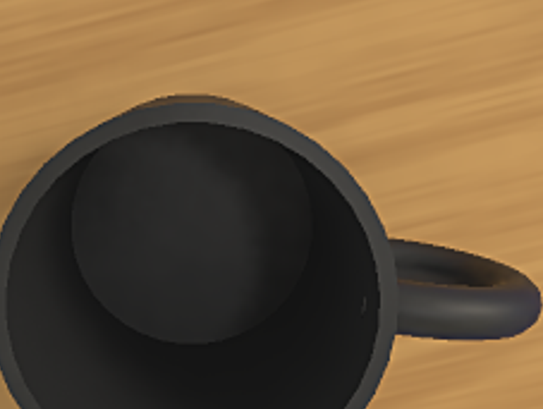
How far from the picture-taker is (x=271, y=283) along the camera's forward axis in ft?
0.694

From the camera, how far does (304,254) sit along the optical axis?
211mm

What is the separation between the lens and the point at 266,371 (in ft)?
0.588

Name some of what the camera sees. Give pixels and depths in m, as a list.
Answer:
- mug (214, 300): 0.211 m

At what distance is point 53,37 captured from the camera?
0.201 m

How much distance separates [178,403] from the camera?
172mm

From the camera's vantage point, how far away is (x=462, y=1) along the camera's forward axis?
0.210m

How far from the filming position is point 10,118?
0.665ft

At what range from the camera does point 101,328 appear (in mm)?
193
